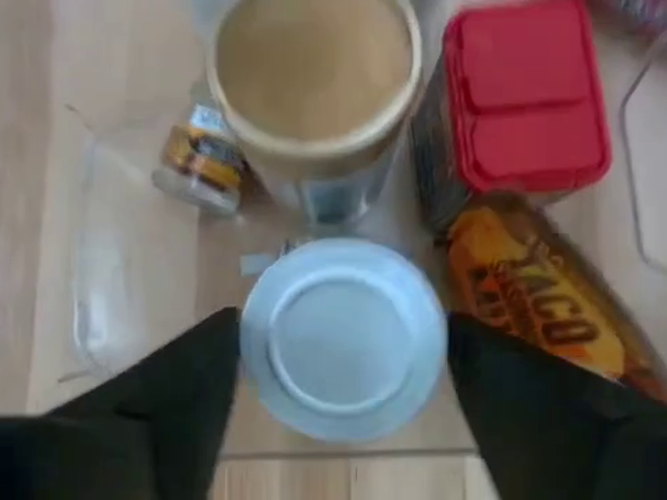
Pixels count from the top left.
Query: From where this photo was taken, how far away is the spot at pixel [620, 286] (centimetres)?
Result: roughly 22.4 centimetres
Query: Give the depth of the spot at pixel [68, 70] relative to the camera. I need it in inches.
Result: roughly 9.8 inches
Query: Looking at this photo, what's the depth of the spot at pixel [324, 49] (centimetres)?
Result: roughly 12.1 centimetres
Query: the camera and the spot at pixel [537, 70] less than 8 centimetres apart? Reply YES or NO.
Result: NO
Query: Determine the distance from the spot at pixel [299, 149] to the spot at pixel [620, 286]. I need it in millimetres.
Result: roughly 186 millimetres
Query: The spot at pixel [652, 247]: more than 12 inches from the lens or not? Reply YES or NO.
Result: NO
